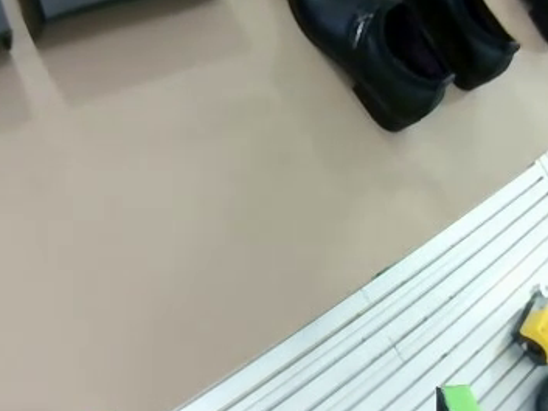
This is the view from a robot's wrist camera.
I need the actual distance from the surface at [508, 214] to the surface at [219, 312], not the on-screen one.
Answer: 59.2 centimetres
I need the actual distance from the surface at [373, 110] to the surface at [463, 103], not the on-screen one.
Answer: 17.0 centimetres
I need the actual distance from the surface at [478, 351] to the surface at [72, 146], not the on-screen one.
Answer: 62.4 centimetres
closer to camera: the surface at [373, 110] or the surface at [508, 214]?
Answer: the surface at [373, 110]
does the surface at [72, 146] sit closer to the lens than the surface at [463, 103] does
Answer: yes
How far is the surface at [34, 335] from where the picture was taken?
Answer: 43.3 centimetres
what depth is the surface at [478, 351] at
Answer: 77.9 centimetres
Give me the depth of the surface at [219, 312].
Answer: 50.5 centimetres
